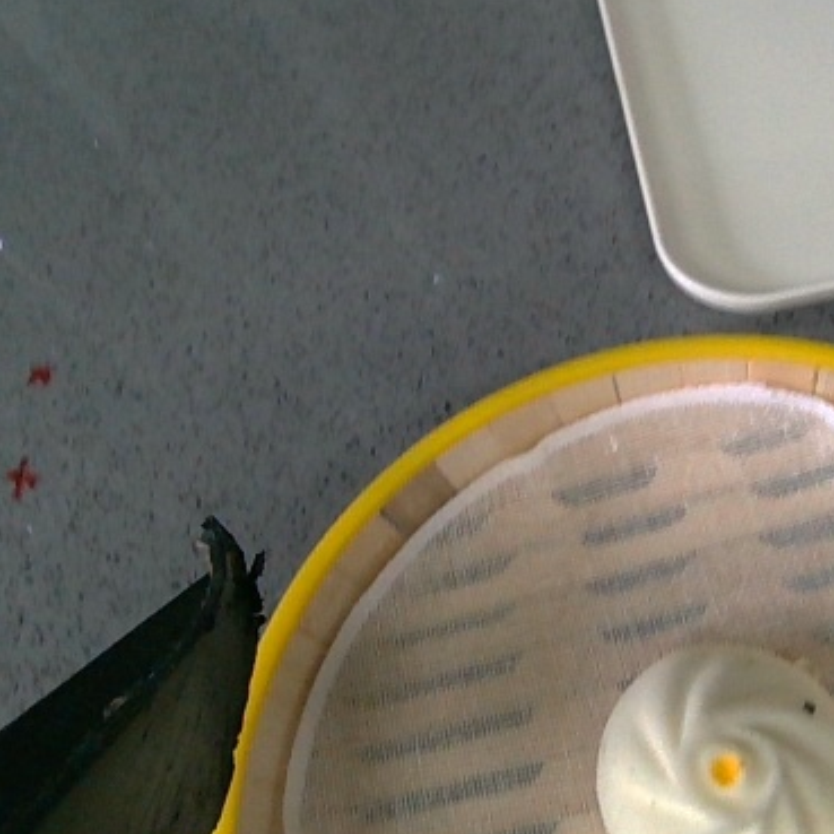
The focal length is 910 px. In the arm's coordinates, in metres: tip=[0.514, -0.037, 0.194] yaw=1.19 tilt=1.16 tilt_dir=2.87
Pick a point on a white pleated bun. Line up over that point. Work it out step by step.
White pleated bun: pixel (735, 783)
Spot straight below the gripper: (689, 793)
Error right in the picture ≈ 0.009 m
Error up in the picture ≈ 0.001 m
Picture right, in the arm's axes = (cos(yaw), sin(yaw)) = (cos(1.19), sin(1.19)) = (0.372, 0.928)
Picture up, in the arm's axes = (-sin(yaw), cos(yaw)) = (-0.928, 0.372)
Move = error right × picture right + error up × picture up = 0.009 × (0.372, 0.928) + 0.001 × (-0.928, 0.372) = (0.002, 0.009) m
Target = tip + move = (0.514, -0.037) + (0.002, 0.009) = (0.516, -0.028) m
Length of the move = √(0.002² + 0.009²) = 0.009 m
Lined up before moving (within 0.02 m)? 0.009 < 0.02, so yes
